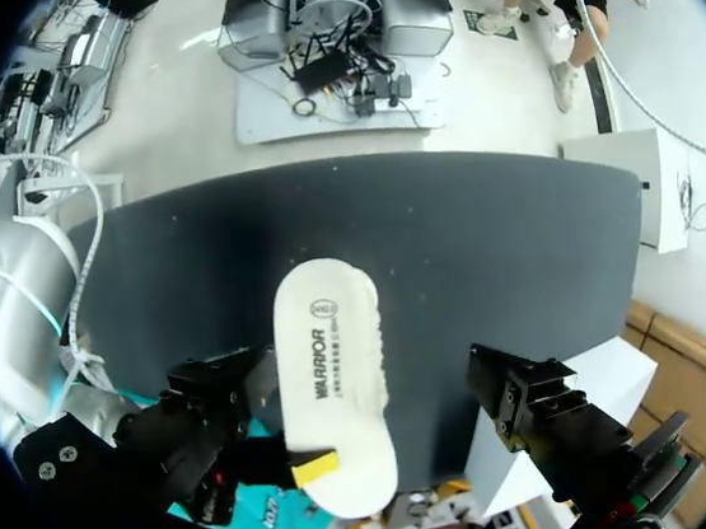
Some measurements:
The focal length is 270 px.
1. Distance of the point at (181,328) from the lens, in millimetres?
345
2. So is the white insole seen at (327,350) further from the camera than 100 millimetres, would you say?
Yes.
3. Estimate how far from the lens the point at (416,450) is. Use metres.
0.415
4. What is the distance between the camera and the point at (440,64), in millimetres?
855
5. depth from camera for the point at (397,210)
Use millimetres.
304
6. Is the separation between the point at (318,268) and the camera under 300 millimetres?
Yes.
